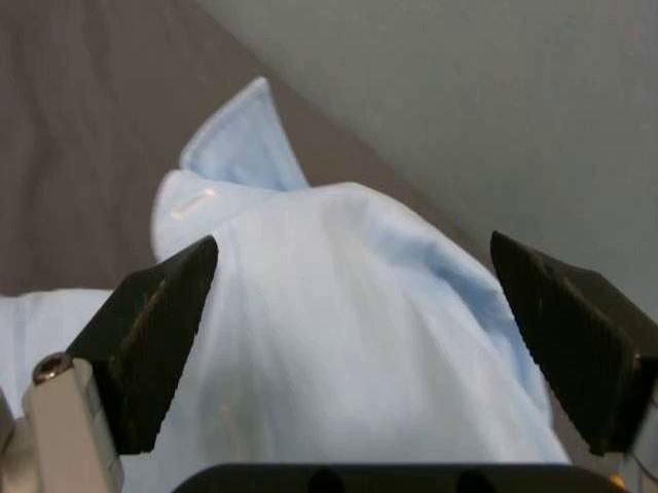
Q1. Please tell me the depth of pixel (535,52) as seen from the camera.
(A) 15 cm (B) 59 cm (C) 30 cm (D) 116 cm
A1. C

Q2. Please tell me the depth of pixel (526,294) as seen from the camera.
(A) 2 cm (B) 10 cm (C) 5 cm (D) 1 cm
A2. B

Q3. Please tell me the depth of pixel (509,133) as seen from the camera.
(A) 49 cm (B) 34 cm
A3. B

Q4. Please tell me the depth of pixel (626,318) as seen from the camera.
(A) 12 cm (B) 8 cm
A4. B

Q5. Please tell me the depth of pixel (269,65) as seen from the camera.
(A) 25 cm (B) 38 cm
A5. B

Q6. Please tell me the depth of pixel (221,22) as seen from the camera.
(A) 76 cm (B) 38 cm
A6. B

Q7. Work out how far pixel (649,152) is from the camera's viewpoint.
(A) 4 cm (B) 16 cm (C) 8 cm (D) 31 cm
A7. D

Q8. Taking depth into account, what's the distance between pixel (626,318) and pixel (649,152)?
(A) 20 cm (B) 12 cm (C) 7 cm (D) 34 cm
A8. D

